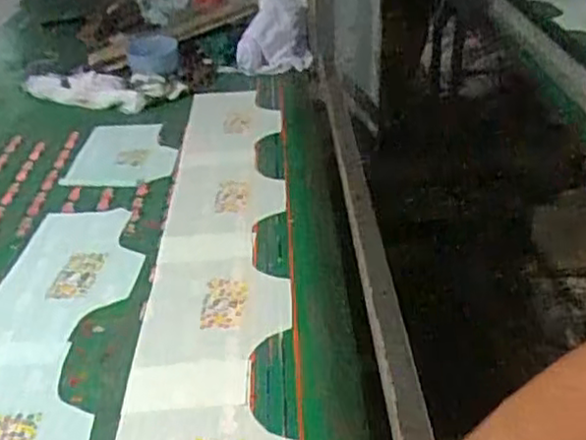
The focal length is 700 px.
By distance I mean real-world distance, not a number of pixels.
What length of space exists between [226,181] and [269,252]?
204 millimetres

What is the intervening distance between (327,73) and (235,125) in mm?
346

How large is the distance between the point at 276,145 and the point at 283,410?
0.634 metres

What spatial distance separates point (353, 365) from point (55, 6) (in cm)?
172.0

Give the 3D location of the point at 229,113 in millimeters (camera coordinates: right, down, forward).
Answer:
(-120, -201, 1368)

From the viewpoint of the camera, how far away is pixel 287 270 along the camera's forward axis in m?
0.880

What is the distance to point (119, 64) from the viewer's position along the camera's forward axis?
5.179ft

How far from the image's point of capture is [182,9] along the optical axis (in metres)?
1.788

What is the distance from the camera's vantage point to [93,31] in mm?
1757

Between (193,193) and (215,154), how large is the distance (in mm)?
133

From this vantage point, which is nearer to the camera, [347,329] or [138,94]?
[347,329]

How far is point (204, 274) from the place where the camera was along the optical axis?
2.929 feet

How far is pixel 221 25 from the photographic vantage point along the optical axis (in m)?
1.636

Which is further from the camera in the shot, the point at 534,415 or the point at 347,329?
the point at 347,329

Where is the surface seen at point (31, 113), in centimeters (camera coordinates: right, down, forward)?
(-52.6, -21.2, 146.2)

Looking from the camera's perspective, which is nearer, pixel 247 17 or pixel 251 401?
pixel 251 401

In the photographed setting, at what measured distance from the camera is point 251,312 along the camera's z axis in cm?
80.3

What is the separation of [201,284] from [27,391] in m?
0.240

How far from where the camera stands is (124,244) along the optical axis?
94.8 cm

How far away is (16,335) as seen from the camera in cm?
80.0

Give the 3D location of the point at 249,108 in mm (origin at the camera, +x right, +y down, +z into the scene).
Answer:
(-83, -213, 1379)

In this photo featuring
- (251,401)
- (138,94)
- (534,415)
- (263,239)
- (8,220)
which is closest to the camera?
(534,415)

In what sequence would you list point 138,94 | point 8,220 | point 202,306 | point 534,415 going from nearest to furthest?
point 534,415, point 202,306, point 8,220, point 138,94
